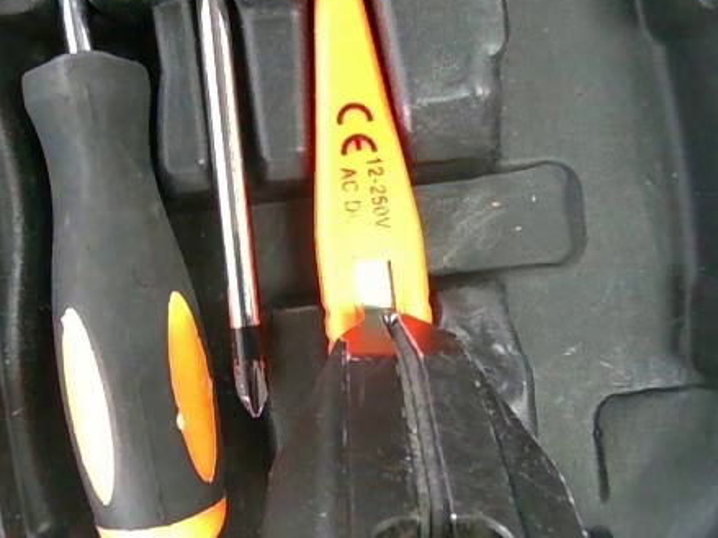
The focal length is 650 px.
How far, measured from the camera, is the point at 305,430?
0.229 feet

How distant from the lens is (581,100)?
0.119 metres

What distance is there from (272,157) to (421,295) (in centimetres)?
3.2

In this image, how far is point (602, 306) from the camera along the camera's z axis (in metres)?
0.118

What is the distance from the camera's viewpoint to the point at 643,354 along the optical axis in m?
0.118

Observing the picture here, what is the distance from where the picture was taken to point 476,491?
61 millimetres

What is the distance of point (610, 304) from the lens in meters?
0.118

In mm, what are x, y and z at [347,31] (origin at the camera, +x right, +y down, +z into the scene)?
(-2, -37, 104)

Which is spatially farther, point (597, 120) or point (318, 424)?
point (597, 120)

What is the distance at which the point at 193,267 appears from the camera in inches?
4.33

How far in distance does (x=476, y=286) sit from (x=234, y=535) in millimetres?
58

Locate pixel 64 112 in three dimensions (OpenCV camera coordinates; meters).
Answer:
(-0.044, -0.024, 0.097)

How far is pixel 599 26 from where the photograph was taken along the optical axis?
119mm

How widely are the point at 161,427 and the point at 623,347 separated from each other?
81 mm

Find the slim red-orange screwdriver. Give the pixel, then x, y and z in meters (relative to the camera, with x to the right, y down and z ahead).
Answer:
(360, 174), at (0.000, -0.015, 0.103)

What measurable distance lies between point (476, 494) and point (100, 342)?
0.061 m

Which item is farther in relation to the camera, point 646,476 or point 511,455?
point 646,476
